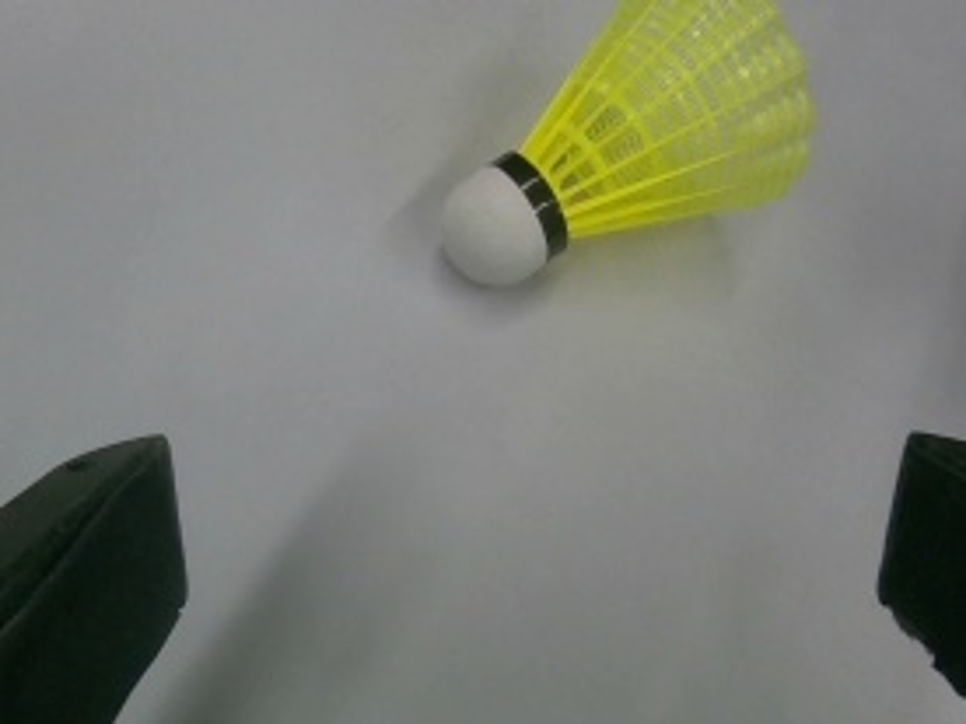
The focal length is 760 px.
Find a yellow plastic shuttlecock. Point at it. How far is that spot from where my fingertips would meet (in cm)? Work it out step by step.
Where the fingertips would meet: pixel (520, 470), depth ≈ 11.4 cm
Yellow plastic shuttlecock: pixel (670, 138), depth ≈ 16.7 cm
Forward = object depth - fingertip depth = 16.7 - 11.4 = 5.3 cm
Right of the fingertips ≈ 3.8 cm
Down from the fingertips ≈ -7.0 cm
Distance = √(forward² + right² + down²) = √(5.3² + 3.8² + (-7.0)²) = 9.6 cm
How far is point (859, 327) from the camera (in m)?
0.21
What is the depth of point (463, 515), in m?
0.16
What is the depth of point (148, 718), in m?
0.13
